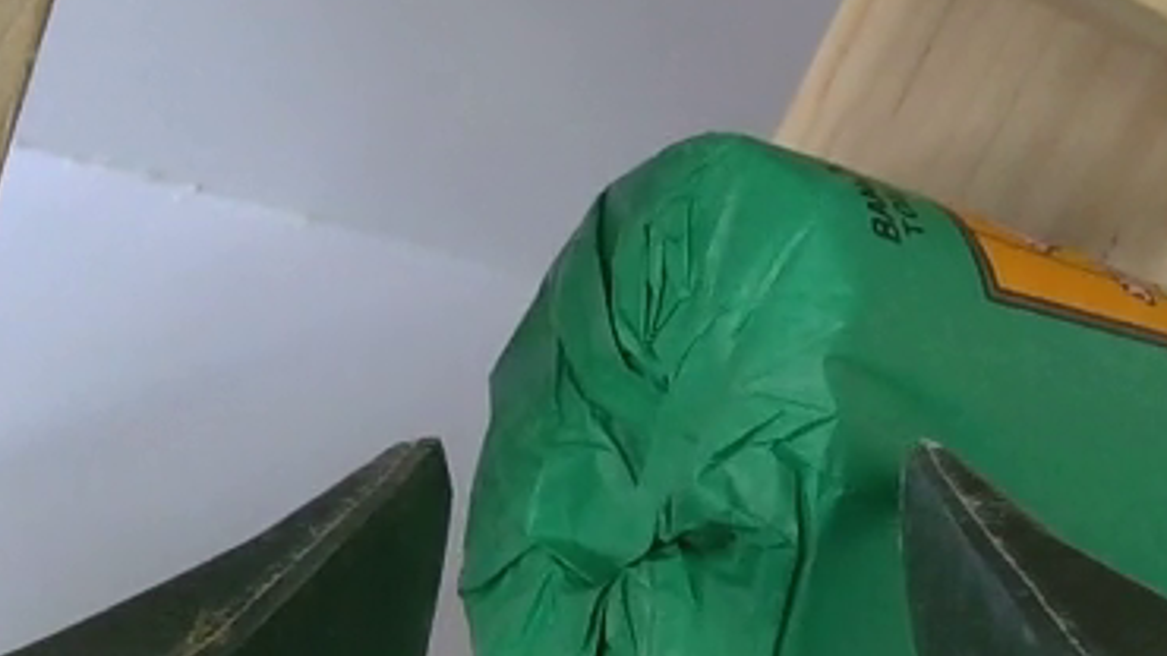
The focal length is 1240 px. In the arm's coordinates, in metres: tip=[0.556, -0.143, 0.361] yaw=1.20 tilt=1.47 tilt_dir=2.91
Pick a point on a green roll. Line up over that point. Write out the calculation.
Green roll: at (761, 320)
Going straight down, the gripper lands at: (784, 498)
Offset right in the image ≈ -0.002 m
Offset up in the image ≈ 0.026 m
Image right, in the arm's axes = (cos(yaw), sin(yaw)) = (cos(1.20), sin(1.20)) = (0.362, 0.932)
Image up, in the arm's axes = (-sin(yaw), cos(yaw)) = (-0.932, 0.362)
Move = offset right · image right + offset up · image up = -0.002 · (0.362, 0.932) + 0.026 · (-0.932, 0.362) = (-0.025, 0.008) m
New position = tip + move = (0.556, -0.143) + (-0.025, 0.008) = (0.531, -0.135) m
Distance to move = √((-0.025)² + 0.008²) = 0.026 m
Lined up before the move (within 0.02 m)? 0.026 ≥ 0.02, so no
